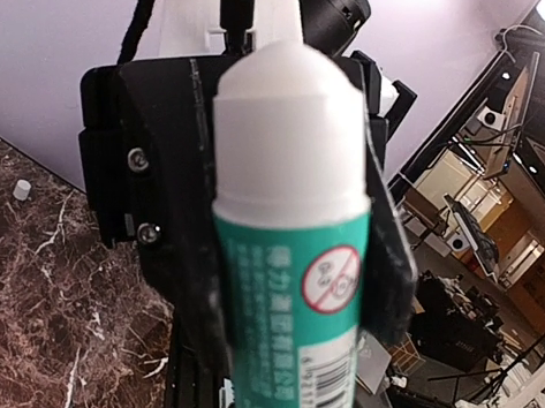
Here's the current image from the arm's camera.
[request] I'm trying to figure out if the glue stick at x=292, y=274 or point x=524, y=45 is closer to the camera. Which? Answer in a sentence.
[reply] The glue stick at x=292, y=274 is closest.
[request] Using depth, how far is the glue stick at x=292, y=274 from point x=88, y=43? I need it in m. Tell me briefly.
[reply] Best guess: 0.709 metres.
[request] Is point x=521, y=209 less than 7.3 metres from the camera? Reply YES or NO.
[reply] YES.
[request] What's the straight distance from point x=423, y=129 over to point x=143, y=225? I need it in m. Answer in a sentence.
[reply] That's roughly 0.720 metres.
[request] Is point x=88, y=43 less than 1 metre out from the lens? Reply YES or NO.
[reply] YES.
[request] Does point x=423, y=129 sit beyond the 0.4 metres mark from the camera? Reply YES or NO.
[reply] YES.
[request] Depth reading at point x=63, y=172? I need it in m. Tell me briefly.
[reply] Roughly 0.699 metres from the viewpoint.
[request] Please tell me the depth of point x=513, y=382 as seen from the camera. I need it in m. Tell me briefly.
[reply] Roughly 2.634 metres.
